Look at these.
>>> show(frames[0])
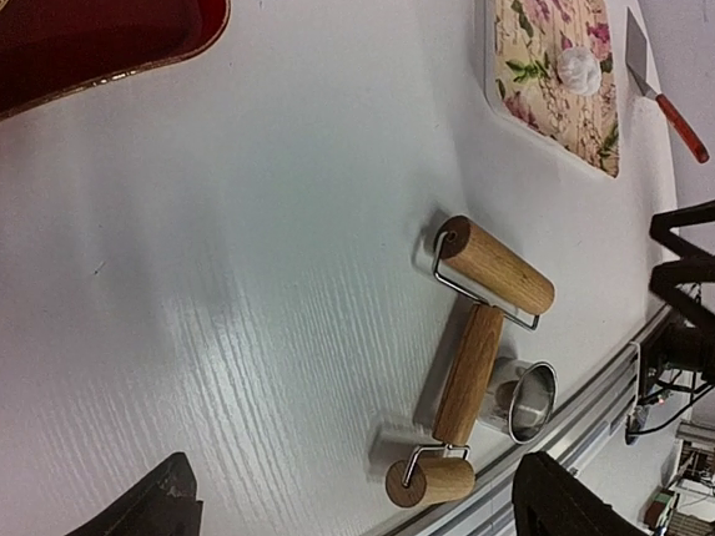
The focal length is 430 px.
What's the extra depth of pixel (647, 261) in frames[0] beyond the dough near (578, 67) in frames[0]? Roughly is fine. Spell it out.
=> Seventeen centimetres.
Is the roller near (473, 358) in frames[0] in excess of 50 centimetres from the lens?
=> No.
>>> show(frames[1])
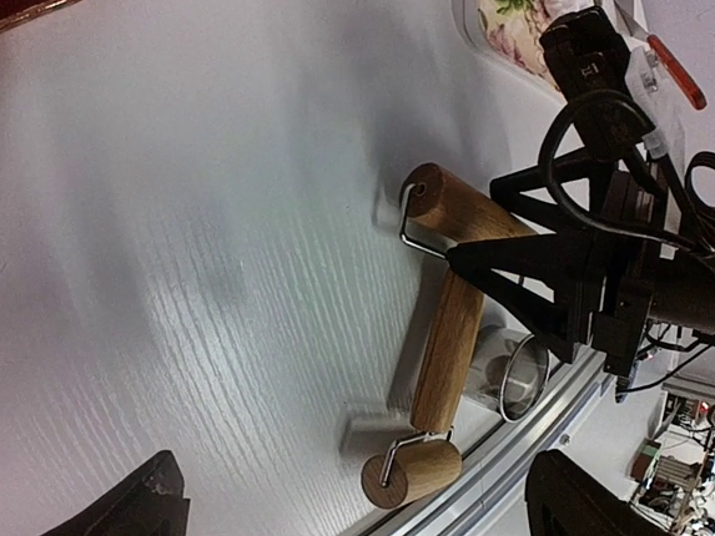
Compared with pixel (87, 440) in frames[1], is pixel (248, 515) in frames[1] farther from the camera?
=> Yes.
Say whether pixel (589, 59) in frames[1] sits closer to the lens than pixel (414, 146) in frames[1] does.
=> Yes.
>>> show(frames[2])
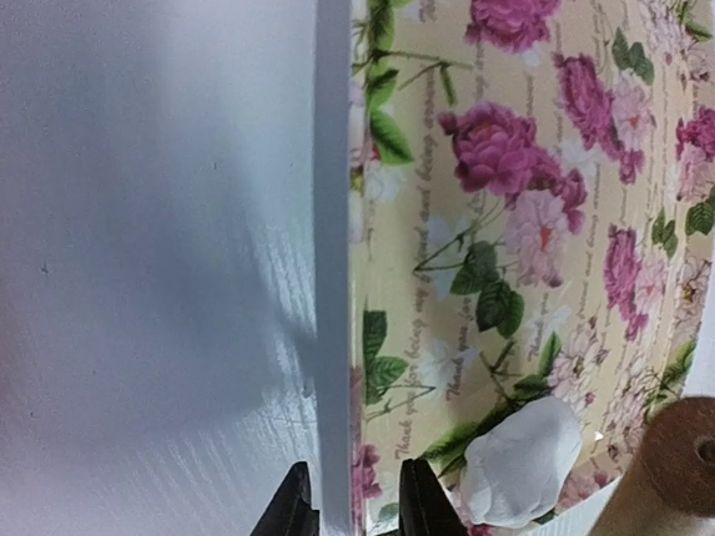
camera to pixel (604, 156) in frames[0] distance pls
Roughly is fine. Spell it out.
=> Thirty-eight centimetres.
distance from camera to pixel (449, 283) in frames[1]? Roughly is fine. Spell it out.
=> Twenty-three centimetres.
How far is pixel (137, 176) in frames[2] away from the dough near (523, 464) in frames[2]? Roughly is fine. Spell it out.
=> Fifteen centimetres.
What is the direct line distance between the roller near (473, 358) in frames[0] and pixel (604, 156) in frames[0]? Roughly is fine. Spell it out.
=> Twenty-eight centimetres.
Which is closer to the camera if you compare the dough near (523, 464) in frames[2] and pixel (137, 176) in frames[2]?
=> Pixel (137, 176) in frames[2].
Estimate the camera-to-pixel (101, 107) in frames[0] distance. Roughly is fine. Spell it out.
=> Fifteen centimetres.
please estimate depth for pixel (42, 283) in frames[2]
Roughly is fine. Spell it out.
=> Eight centimetres.
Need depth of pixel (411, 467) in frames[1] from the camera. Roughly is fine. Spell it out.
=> Twenty centimetres.
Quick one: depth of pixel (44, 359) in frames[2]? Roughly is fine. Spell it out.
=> Nine centimetres.
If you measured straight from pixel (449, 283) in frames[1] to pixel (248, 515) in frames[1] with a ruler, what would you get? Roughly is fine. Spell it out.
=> Sixteen centimetres.
